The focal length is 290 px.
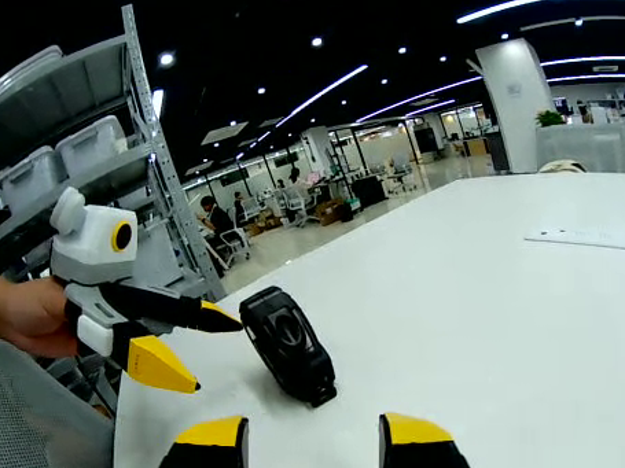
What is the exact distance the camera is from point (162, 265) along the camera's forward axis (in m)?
1.09

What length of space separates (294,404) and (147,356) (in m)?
0.13

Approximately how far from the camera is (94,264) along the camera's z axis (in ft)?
0.59

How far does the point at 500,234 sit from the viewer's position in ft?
1.29

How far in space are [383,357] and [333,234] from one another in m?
3.79

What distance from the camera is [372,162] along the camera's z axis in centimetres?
547.2

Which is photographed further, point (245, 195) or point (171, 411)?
point (245, 195)

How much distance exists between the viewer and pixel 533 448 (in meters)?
0.09

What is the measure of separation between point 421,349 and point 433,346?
0.45 inches

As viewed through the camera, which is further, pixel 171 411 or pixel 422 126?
pixel 422 126

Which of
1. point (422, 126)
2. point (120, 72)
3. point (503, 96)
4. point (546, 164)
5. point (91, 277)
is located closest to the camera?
point (91, 277)

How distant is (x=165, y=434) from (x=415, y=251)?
42.9cm

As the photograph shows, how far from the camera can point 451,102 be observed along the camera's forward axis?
515.7 cm

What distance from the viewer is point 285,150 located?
227.05 inches

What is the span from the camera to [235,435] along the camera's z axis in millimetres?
75

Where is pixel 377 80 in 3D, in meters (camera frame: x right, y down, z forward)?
(1.271, -3.177, 5.222)

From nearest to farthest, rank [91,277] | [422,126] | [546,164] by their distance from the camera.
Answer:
[91,277] → [546,164] → [422,126]

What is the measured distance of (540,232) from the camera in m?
0.34

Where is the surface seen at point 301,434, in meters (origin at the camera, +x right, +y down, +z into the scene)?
(-0.008, 0.144, 0.173)

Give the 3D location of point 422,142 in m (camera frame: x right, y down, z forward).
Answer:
(2.157, -1.902, 5.325)

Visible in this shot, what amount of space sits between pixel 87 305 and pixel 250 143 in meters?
5.89

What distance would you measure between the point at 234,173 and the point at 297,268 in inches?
212.85

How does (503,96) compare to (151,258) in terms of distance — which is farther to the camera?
(503,96)
